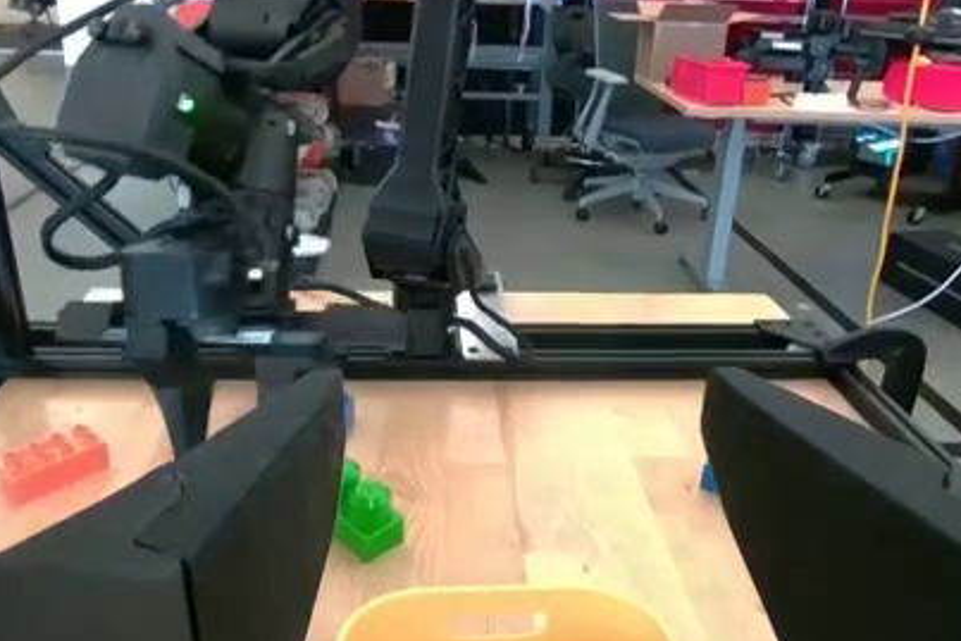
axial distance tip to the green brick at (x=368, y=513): 29 centimeters.
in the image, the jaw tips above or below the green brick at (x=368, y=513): Above.
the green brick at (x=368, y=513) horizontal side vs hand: Left.
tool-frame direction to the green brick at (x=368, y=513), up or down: Down.
